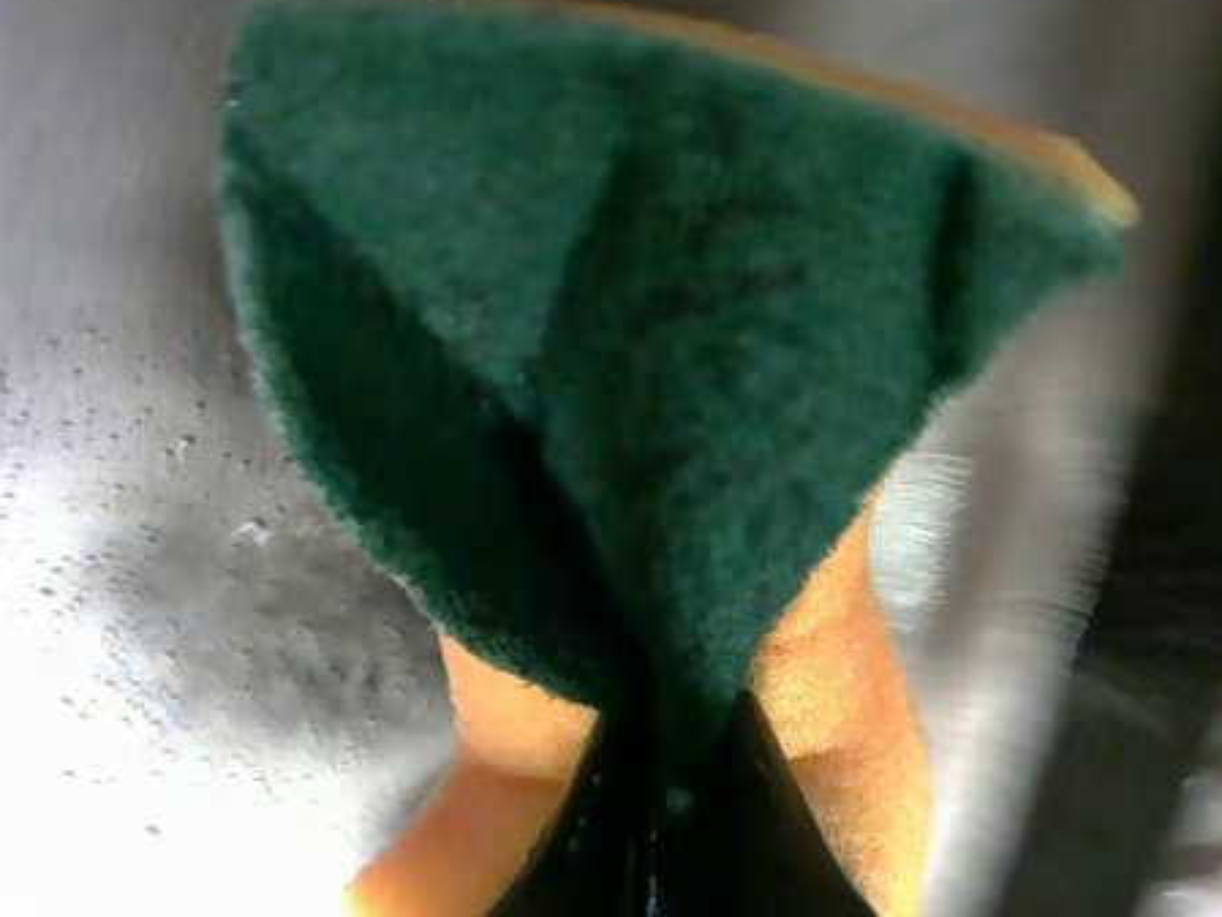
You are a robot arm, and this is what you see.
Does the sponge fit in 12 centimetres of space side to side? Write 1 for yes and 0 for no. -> 1
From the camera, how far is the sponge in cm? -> 9.4 centimetres
